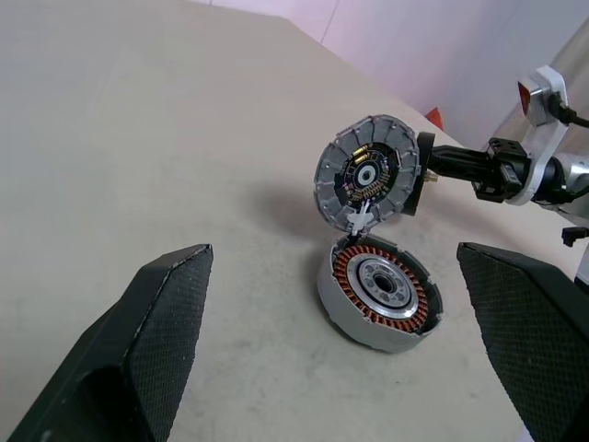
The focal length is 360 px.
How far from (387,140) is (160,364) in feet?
0.756

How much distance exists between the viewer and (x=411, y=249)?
35.5 cm

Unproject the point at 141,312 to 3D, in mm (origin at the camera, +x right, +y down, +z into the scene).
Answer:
(-28, 16, 65)

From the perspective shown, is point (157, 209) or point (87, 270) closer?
point (87, 270)

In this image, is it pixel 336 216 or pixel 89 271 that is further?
pixel 336 216

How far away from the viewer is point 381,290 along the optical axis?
25.5cm

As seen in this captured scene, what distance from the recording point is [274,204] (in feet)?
1.052

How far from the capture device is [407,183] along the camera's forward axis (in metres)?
0.286

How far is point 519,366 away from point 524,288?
0.017 metres

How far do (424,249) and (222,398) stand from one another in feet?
0.824

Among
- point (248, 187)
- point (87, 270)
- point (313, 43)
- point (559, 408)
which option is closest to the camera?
point (559, 408)

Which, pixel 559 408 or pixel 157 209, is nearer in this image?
pixel 559 408

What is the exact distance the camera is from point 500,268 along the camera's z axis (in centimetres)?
8.3

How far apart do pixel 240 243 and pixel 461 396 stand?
7.49 inches

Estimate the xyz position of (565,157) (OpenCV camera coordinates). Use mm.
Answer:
(260, -65, 344)

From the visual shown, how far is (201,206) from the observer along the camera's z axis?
0.933 feet

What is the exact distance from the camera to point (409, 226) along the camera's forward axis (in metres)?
0.384

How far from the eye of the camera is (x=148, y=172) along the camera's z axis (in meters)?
0.291

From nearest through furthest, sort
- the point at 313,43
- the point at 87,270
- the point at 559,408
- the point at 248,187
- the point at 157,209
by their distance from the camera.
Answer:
1. the point at 559,408
2. the point at 87,270
3. the point at 157,209
4. the point at 248,187
5. the point at 313,43

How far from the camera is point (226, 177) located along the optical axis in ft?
1.059

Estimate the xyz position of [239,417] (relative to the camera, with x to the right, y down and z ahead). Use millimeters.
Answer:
(-29, 100, 186)

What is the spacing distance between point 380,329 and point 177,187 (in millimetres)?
187
